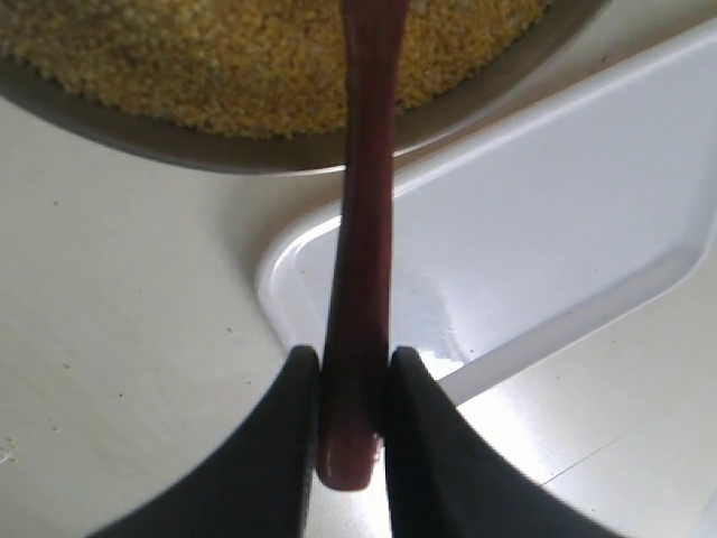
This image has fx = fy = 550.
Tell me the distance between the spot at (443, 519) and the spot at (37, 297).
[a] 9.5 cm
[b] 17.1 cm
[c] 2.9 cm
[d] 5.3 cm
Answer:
[b] 17.1 cm
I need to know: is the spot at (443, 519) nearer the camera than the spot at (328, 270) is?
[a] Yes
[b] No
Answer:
[a] Yes
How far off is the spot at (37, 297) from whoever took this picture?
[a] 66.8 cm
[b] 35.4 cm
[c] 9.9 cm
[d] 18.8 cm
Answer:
[d] 18.8 cm
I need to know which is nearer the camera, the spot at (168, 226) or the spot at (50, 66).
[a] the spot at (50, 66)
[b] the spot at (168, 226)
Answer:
[a] the spot at (50, 66)
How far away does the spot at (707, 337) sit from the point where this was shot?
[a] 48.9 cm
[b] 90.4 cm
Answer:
[a] 48.9 cm
